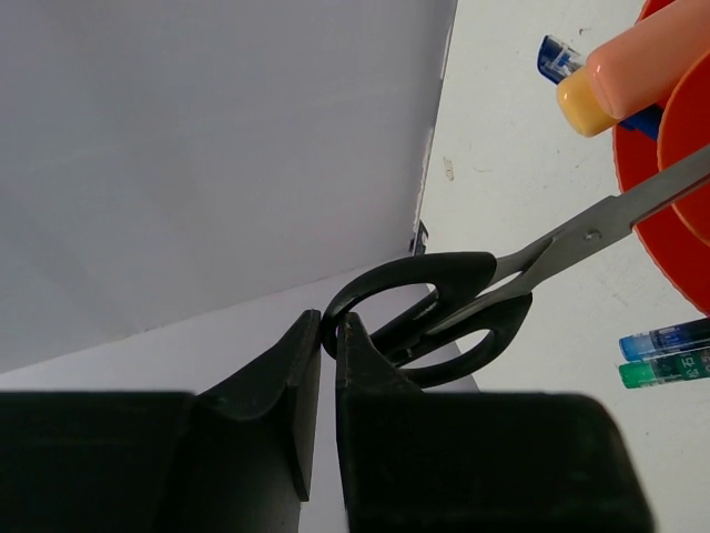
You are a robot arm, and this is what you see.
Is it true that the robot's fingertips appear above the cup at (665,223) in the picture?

No

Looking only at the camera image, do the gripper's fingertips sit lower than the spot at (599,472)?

No

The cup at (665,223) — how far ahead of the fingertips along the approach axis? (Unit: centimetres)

Around 4.1 cm

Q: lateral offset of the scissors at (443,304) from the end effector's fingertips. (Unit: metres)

0.037 m to the right

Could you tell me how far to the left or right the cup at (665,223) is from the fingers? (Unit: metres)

0.130 m to the right

